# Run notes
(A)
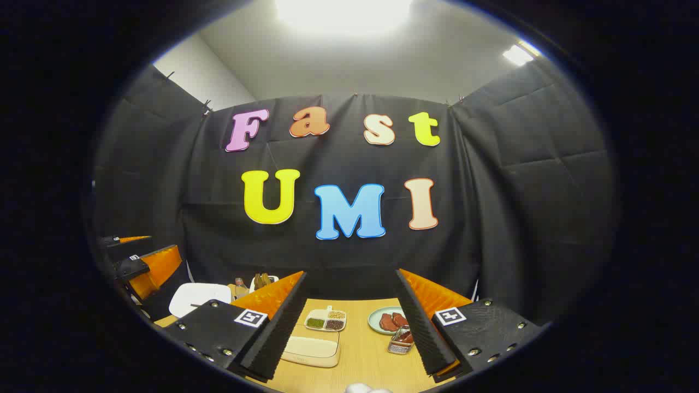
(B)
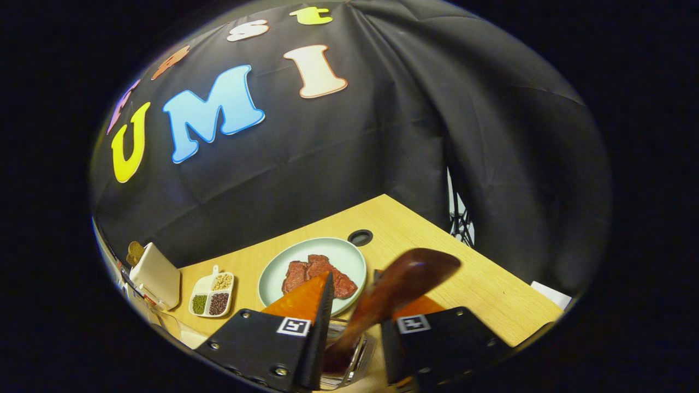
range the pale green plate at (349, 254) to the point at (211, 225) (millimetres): 476
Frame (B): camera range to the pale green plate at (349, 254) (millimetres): 270
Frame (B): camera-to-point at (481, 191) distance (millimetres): 451
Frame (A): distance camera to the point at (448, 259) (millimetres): 826
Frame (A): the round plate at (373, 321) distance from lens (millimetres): 511
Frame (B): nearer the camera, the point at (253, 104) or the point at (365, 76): point at (253, 104)
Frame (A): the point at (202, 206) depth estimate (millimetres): 757
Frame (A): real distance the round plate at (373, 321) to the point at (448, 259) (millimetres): 576
